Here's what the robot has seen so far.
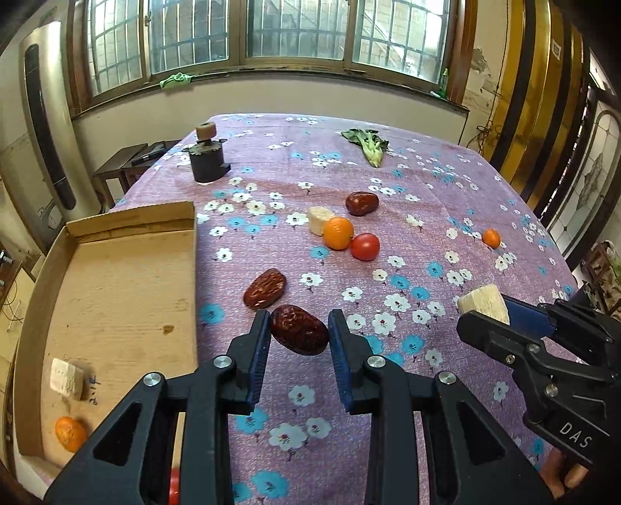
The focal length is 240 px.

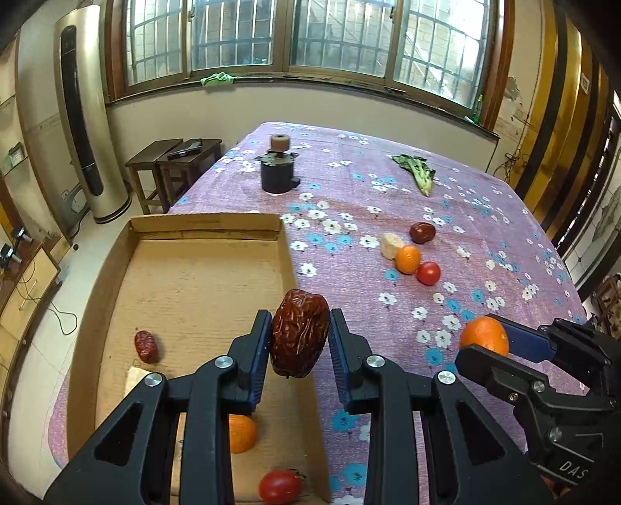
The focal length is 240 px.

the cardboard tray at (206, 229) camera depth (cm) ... 28.6
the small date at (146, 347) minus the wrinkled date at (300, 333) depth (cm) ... 6.3
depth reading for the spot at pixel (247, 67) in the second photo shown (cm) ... 111.1
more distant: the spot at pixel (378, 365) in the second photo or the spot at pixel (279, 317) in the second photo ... spot at pixel (279, 317) in the second photo
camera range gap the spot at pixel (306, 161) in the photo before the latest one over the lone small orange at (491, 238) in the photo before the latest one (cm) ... 13.4
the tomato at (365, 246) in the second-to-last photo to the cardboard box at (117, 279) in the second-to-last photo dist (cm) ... 27.7
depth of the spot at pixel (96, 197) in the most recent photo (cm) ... 129.0
